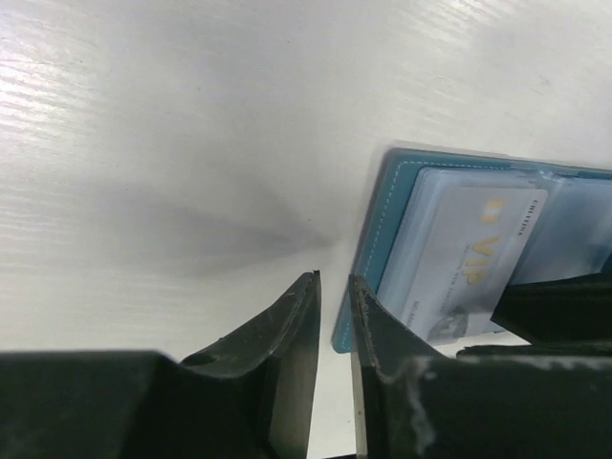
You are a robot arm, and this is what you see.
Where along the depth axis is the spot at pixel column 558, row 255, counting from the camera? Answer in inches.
approximately 7.9 in
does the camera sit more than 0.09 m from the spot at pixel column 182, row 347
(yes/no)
yes
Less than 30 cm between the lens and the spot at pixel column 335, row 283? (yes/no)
yes
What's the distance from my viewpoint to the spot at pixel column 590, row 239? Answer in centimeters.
approximately 20.1 cm
